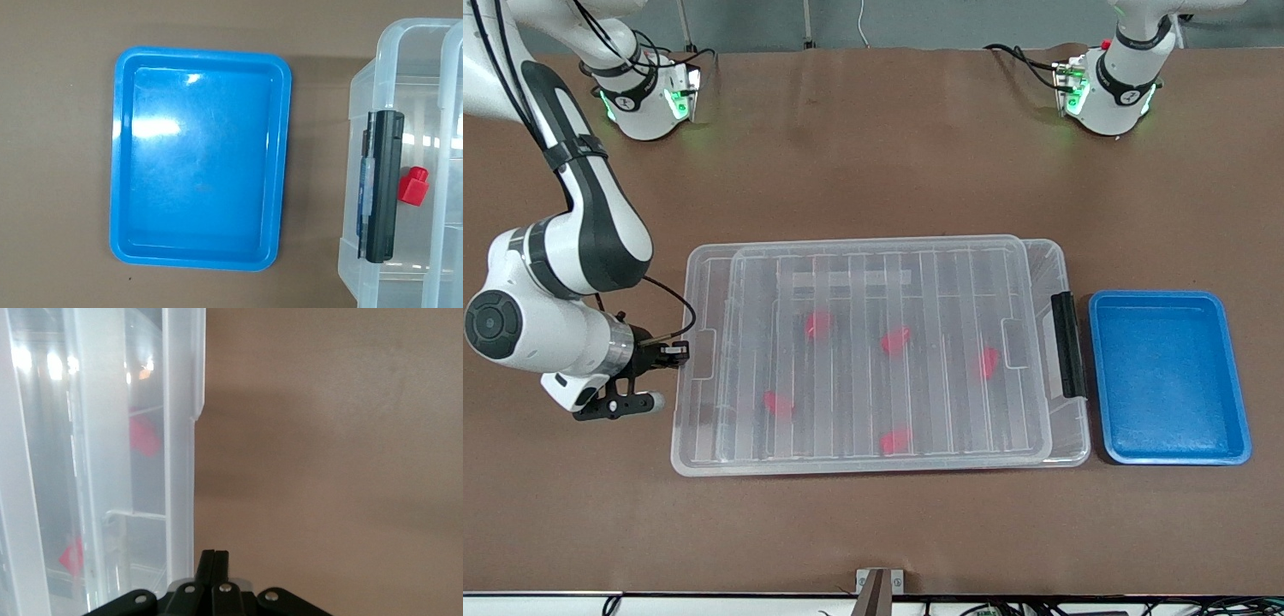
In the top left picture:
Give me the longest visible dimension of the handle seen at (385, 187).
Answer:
Approx. 177 millimetres
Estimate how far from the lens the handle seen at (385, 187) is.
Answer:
Approx. 431 millimetres
